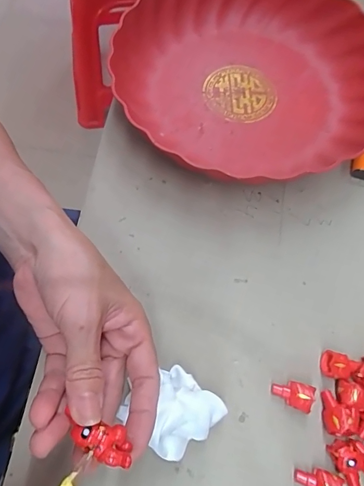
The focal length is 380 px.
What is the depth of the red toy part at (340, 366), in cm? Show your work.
Edge pixels: (319, 364), (360, 364)
True span ≈ 2.7 cm
Span in the image = 360 − 319 = 41 px
Depth = focal length × true span / span in the image = 380 × 2.7 / 41 = 25.0 cm
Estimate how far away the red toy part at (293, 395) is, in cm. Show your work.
Edge pixels: (271, 386), (314, 402)
True span ≈ 3.0 cm
Span in the image = √((314 − 271)² + (402 − 386)²) = 46 px
Depth = focal length × true span / span in the image = 380 × 3.0 / 46 = 24.8 cm
